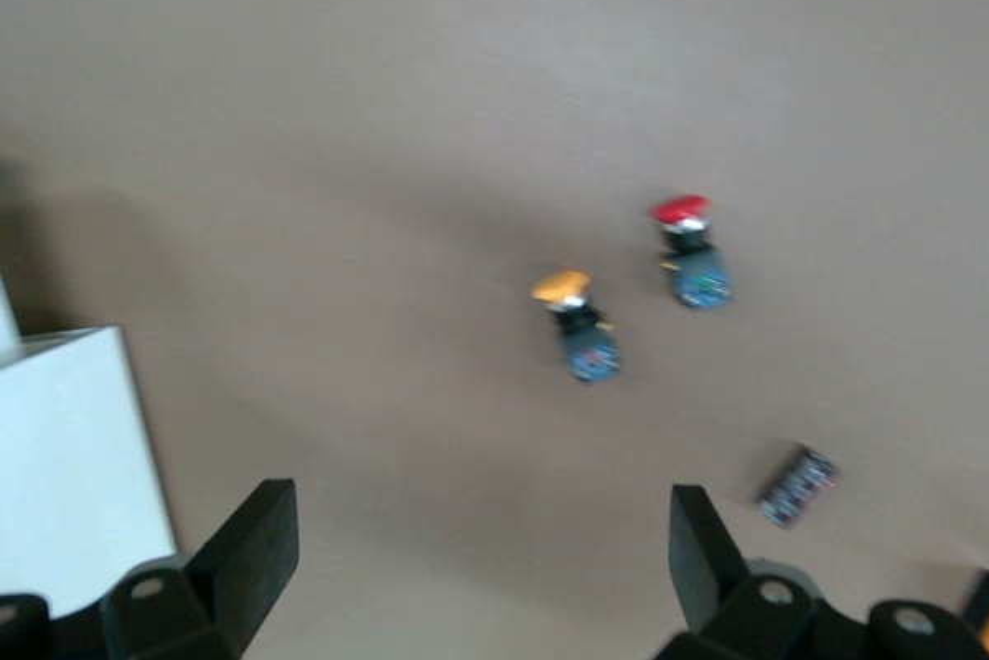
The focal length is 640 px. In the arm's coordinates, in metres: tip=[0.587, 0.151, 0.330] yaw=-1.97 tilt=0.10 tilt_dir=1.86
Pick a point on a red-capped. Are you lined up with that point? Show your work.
Red-capped: pixel (689, 207)
Where the gripper would land: (547, 267)
Offset right in the picture ~ 0.101 m
Offset up in the picture ~ 0.048 m
Picture right, in the arm's axes = (cos(yaw), sin(yaw)) = (cos(-1.97), sin(-1.97)) = (-0.389, -0.921)
Picture up, in the arm's axes = (-sin(yaw), cos(yaw)) = (0.921, -0.389)
Move = offset right * picture right + offset up * picture up = 0.101 * (-0.389, -0.921) + 0.048 * (0.921, -0.389) = (0.005, -0.112) m
Target = tip + move = (0.587, 0.151) + (0.005, -0.112) = (0.592, 0.039) m
Distance to move = sqrt(0.005**2 + (-0.112)**2) = 0.112 m
Lined up (within 0.02 m)? 0.112 >= 0.02, so no
